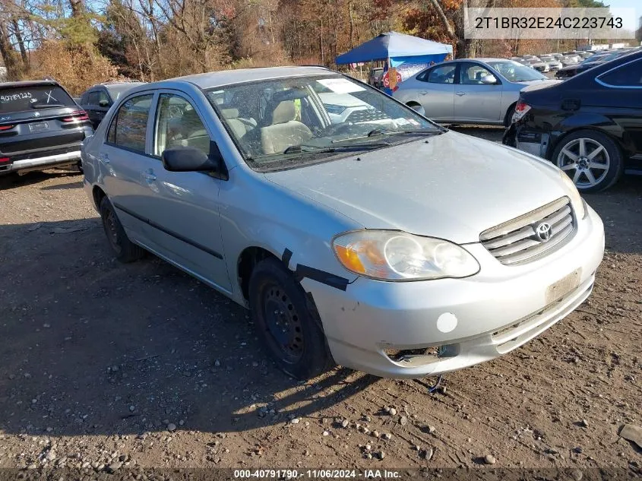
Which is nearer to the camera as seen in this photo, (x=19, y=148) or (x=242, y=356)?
(x=242, y=356)

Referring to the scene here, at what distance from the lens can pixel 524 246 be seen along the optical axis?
105 inches

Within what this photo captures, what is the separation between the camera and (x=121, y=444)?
109 inches

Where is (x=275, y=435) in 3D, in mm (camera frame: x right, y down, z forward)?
(-226, 962, 2719)

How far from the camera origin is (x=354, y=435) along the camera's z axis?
2.66 metres

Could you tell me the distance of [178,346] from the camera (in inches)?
144

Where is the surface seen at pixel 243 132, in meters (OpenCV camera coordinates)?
(-0.49, -0.68, 3.45)

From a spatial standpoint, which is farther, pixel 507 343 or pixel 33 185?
pixel 33 185

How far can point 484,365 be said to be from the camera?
10.2 ft

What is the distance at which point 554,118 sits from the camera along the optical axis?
6.08 metres

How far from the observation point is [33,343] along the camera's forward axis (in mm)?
3941

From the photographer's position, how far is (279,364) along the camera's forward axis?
3.19m

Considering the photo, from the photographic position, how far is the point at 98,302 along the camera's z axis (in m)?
4.52

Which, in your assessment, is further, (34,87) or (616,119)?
(34,87)

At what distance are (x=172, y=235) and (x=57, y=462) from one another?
1.76 meters

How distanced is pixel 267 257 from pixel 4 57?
32.9 metres

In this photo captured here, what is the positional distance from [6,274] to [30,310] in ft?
3.67

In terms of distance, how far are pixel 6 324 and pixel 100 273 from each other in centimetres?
101

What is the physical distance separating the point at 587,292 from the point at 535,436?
99 centimetres

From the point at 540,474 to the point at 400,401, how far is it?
78 cm

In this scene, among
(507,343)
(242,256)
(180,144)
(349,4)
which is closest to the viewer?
(507,343)

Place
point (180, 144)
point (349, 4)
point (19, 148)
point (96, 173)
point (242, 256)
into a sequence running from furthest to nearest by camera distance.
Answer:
1. point (349, 4)
2. point (19, 148)
3. point (96, 173)
4. point (180, 144)
5. point (242, 256)

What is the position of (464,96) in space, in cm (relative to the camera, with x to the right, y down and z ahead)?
(282, -283, 1077)
